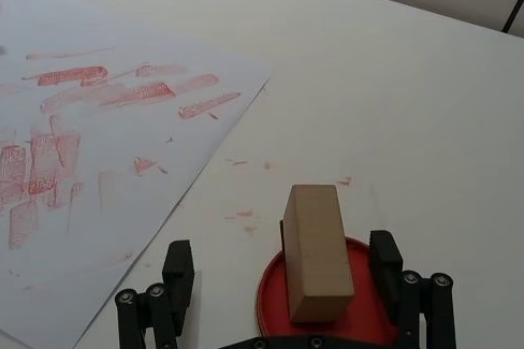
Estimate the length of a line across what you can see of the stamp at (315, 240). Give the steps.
Physical size ≈ 5.5 cm
Edges: (310, 184), (323, 322)
Apparent size = √((323 - 310)² + (322 - 184)²) = 139 px
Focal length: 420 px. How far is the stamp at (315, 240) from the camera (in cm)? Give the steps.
Depth = focal length · physical size / apparent size = 420 · 5.5 / 139 = 16.6 cm
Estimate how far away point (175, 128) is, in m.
0.259
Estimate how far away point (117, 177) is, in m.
0.233
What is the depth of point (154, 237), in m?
0.211
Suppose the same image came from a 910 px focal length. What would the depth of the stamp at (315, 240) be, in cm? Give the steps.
Depth = focal length · physical size / apparent size = 910 · 5.5 / 139 = 36.0 cm
